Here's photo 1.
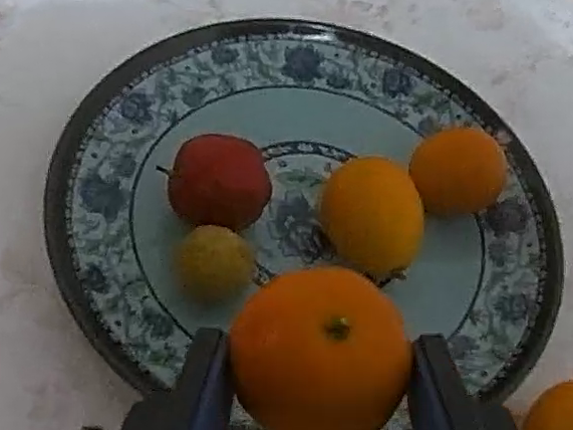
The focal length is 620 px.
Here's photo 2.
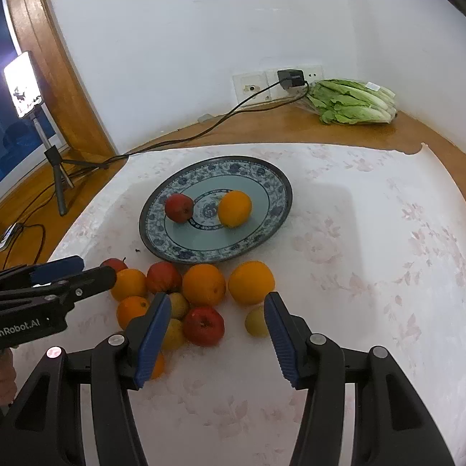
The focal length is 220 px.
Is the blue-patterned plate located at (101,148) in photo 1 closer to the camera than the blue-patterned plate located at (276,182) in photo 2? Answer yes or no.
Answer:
yes
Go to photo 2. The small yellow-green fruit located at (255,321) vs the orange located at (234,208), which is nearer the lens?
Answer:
small yellow-green fruit
